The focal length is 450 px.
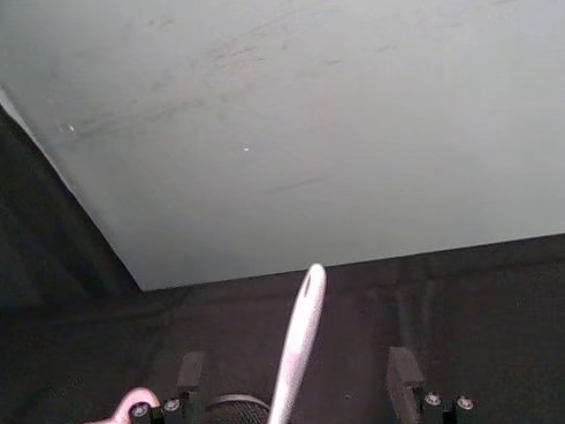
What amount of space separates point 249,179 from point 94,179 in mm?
337

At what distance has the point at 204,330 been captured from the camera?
1.562 ft

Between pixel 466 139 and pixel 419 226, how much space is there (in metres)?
0.176

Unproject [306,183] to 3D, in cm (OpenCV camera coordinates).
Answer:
(4.2, -5.0, 79.6)

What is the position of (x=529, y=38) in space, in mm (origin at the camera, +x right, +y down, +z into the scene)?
(321, -225, 589)

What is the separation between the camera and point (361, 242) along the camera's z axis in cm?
84.3

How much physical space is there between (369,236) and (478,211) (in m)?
0.186

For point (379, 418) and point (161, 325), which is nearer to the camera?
point (379, 418)

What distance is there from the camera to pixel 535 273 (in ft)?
1.219

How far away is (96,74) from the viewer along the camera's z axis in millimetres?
772

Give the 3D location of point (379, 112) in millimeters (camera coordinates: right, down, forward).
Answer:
(147, -152, 692)

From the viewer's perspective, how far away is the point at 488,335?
13.56 inches

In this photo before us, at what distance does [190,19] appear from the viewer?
0.676 metres

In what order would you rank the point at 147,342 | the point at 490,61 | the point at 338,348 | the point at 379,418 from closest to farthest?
the point at 379,418, the point at 338,348, the point at 147,342, the point at 490,61

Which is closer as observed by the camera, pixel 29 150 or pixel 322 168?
pixel 322 168

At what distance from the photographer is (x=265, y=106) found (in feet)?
2.397

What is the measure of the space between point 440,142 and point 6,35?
76.0 cm

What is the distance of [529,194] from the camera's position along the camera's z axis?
0.714 m

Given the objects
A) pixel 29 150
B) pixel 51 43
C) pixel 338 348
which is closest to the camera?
pixel 338 348

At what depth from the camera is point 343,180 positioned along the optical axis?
2.543 feet

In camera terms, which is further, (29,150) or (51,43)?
(29,150)

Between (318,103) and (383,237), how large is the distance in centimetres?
27.8

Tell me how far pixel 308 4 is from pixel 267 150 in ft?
0.811
